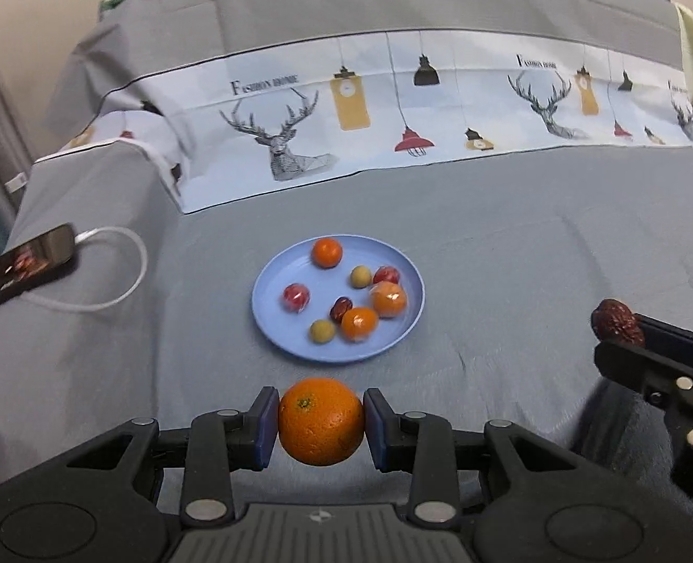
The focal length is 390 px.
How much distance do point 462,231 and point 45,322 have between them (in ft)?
1.692

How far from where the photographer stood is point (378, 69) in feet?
2.227

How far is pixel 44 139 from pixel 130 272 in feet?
2.080

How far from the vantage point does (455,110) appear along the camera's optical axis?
2.398ft

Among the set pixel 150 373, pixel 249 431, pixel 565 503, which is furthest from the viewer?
pixel 150 373

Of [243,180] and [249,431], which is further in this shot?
[243,180]

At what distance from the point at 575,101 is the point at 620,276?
54.8cm

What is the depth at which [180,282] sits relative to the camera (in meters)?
0.499

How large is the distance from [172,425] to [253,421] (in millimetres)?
308

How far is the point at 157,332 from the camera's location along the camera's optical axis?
0.420 meters

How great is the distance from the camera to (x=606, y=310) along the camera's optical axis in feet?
0.467

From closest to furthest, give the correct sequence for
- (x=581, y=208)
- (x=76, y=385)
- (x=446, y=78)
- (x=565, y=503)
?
(x=565, y=503), (x=76, y=385), (x=581, y=208), (x=446, y=78)

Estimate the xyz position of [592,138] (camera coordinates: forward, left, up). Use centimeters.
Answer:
(73.5, -57.9, 34.0)

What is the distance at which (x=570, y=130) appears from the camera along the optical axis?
0.748m

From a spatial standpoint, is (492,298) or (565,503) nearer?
(565,503)

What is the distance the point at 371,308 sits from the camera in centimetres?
44.3

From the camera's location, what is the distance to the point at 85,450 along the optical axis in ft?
0.227

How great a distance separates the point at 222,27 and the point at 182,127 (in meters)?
0.208

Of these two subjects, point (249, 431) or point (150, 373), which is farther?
point (150, 373)

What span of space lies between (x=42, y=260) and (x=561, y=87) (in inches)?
40.07

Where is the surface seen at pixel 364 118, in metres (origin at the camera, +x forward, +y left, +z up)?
(0.706, -0.037, 0.314)

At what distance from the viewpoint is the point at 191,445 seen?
79mm

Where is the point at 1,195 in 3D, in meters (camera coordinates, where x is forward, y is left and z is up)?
(0.614, 0.783, 0.215)
